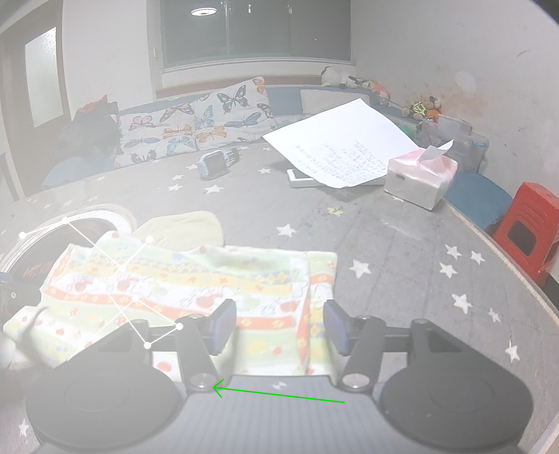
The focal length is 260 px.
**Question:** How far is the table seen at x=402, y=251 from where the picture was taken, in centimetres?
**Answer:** 26.2

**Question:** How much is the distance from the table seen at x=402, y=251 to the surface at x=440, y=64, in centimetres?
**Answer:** 201.4

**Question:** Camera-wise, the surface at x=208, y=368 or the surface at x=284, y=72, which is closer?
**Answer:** surface at x=208, y=368

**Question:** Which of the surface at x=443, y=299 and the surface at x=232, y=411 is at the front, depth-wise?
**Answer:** surface at x=232, y=411

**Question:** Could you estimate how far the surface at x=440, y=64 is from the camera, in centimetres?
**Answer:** 132.2

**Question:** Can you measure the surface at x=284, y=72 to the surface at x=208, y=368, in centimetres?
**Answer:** 275.9

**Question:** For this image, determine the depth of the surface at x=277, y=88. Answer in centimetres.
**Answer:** 177.9

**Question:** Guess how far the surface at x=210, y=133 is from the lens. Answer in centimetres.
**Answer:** 166.9

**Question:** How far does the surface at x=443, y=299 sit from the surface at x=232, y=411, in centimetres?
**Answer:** 23.1

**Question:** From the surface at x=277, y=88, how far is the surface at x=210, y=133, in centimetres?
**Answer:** 65.5

